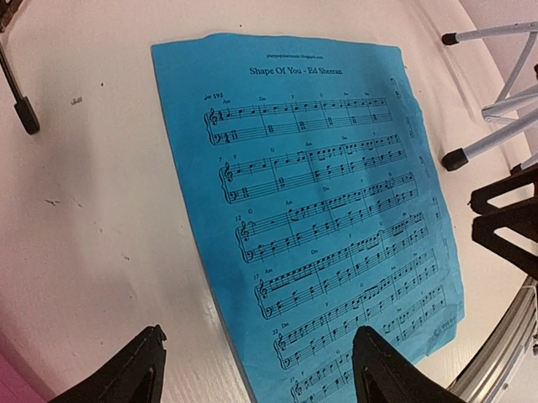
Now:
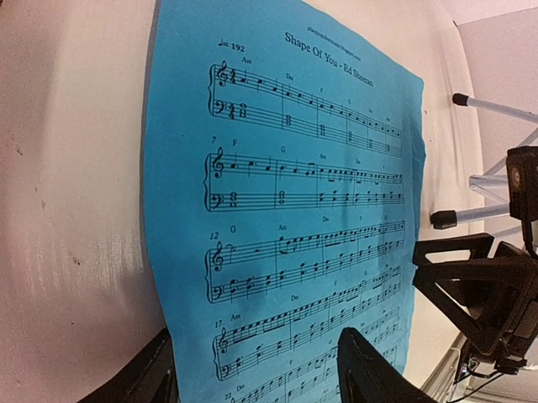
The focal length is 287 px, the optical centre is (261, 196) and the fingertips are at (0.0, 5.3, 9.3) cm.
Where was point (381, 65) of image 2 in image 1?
[346, 53]
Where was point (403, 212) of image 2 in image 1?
[408, 165]
